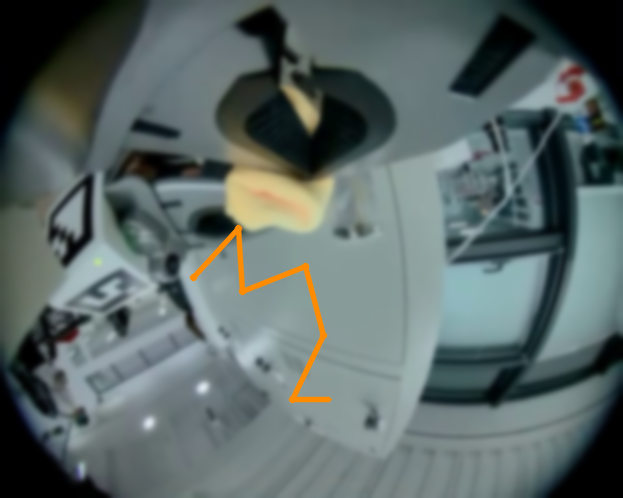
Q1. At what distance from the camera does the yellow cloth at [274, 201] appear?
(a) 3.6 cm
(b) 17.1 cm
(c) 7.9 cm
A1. (c)

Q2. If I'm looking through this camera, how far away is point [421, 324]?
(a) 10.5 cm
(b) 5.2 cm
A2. (a)

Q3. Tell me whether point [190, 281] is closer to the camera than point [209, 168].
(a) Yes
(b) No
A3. (b)

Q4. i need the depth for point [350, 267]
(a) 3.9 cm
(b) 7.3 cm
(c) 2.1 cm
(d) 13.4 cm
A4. (d)

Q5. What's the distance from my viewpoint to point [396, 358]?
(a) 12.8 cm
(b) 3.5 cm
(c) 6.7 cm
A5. (a)

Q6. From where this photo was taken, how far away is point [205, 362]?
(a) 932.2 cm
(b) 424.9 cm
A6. (b)

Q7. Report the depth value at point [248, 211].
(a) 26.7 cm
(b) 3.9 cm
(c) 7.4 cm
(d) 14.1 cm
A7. (c)

